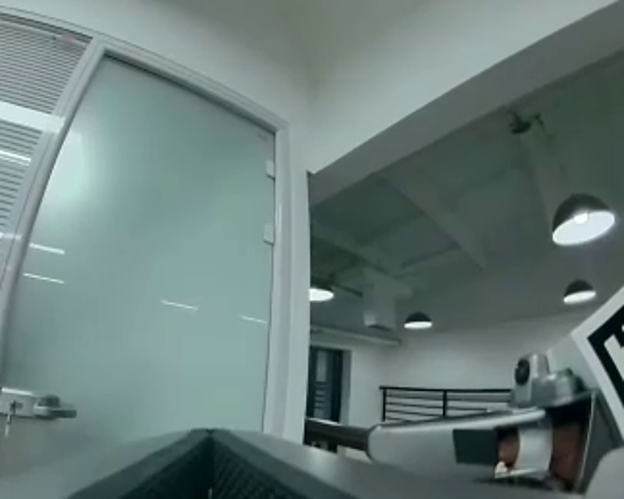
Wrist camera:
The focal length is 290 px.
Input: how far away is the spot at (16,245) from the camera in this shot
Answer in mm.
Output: 398 mm.
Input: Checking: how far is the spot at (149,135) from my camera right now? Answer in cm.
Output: 74.3 cm.
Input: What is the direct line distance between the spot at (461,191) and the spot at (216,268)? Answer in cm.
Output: 312.6 cm.
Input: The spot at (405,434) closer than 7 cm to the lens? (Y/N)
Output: N.
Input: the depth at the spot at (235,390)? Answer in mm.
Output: 718 mm.
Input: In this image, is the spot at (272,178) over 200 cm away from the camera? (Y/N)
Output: N.
